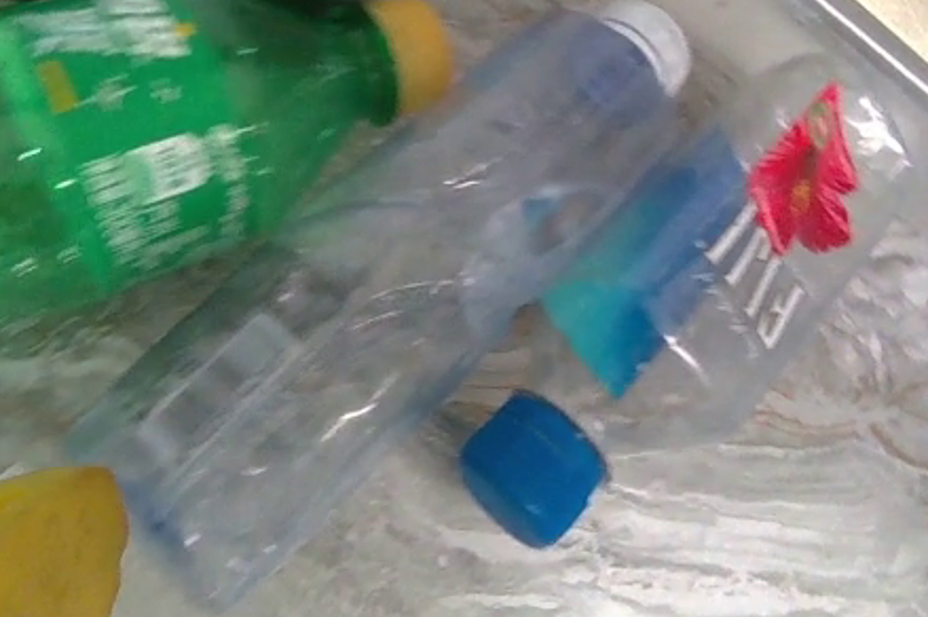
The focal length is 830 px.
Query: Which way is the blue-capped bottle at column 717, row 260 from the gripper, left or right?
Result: right
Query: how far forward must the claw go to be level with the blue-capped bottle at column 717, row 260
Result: 10.5 centimeters
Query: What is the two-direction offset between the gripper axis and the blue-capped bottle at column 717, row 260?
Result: right by 4.6 centimeters and down by 2.8 centimeters
